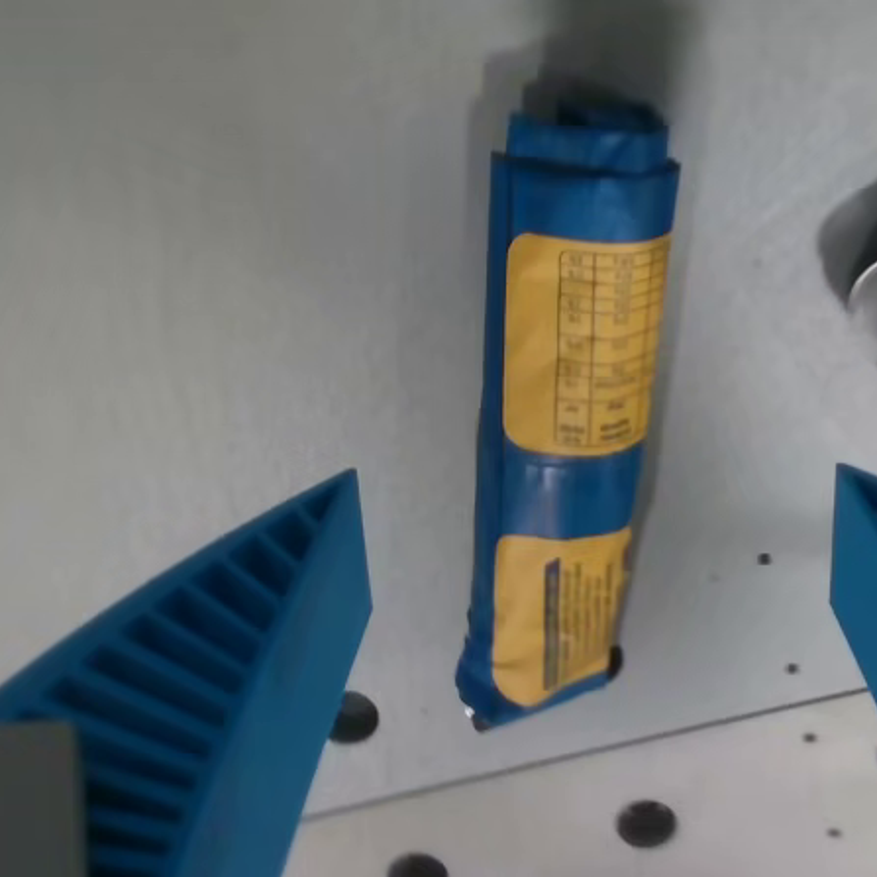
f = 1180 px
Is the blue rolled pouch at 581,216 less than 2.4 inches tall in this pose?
yes
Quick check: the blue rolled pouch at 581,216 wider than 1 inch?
yes
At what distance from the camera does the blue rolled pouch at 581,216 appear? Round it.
9 inches
